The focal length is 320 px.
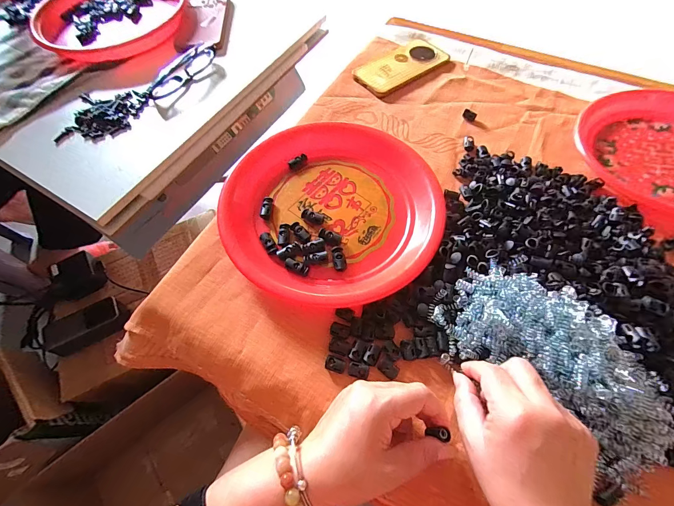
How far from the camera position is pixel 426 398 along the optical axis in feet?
0.815

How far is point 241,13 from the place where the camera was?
0.570 m

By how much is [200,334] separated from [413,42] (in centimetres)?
59.0

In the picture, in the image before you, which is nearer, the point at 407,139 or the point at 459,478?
the point at 459,478

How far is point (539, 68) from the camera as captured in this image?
1.751ft

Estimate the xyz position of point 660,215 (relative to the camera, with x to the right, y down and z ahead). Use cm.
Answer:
(39.0, -4.5, 39.3)

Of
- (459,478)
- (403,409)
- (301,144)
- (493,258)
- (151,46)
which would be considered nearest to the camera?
(403,409)

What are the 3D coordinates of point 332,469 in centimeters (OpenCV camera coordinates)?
(-0.3, 15.2, 22.7)

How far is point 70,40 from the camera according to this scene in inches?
21.50

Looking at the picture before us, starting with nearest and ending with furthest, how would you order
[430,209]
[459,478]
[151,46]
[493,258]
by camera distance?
[459,478], [493,258], [430,209], [151,46]

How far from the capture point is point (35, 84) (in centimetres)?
48.2

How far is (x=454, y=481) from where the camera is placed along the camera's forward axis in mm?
275

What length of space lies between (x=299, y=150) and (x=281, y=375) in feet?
0.935

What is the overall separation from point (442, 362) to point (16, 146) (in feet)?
2.060

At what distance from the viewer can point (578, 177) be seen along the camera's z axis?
0.415 meters

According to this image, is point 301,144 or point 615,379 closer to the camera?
point 615,379

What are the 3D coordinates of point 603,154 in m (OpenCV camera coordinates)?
(0.365, -0.135, 0.444)

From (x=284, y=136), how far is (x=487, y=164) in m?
0.272

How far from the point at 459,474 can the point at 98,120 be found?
0.602 meters

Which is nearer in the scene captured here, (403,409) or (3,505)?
(403,409)

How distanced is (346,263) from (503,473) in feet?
0.731

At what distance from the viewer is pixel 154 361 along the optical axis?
1.192ft

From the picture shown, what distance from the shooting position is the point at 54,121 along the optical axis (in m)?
0.448
